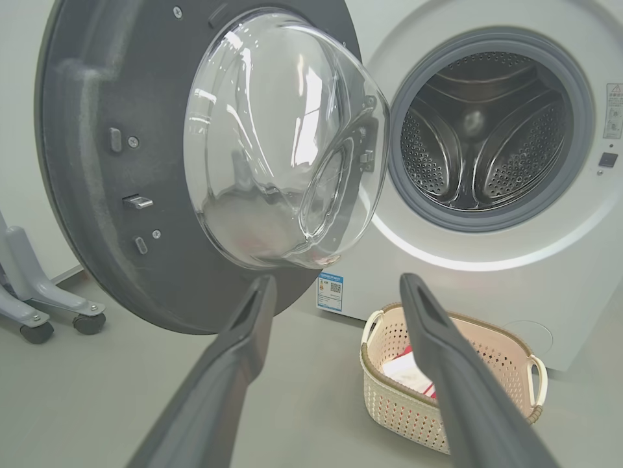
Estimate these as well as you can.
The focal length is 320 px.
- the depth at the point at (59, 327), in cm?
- 57.1 centimetres.
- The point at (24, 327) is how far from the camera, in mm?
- 532 millimetres.
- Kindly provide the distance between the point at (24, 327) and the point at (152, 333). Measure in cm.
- 19.9 centimetres.
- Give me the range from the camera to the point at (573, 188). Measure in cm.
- 49.0 centimetres.
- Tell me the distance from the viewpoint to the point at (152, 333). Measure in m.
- 0.609 metres.
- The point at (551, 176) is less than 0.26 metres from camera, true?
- No.
